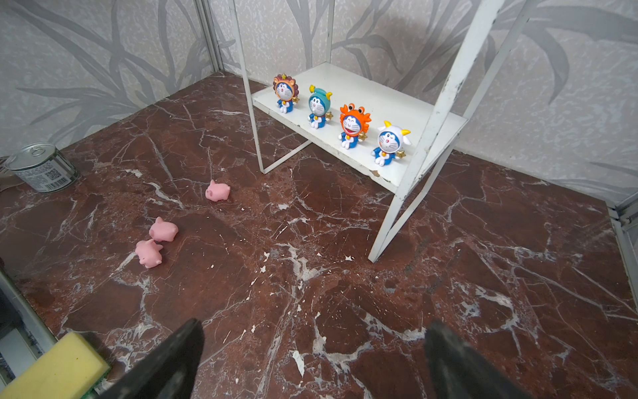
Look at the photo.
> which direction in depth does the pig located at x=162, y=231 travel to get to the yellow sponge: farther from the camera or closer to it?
Closer
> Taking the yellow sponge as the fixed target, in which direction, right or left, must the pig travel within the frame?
Left
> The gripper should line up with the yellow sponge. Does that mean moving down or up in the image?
Down
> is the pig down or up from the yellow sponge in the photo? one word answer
Up
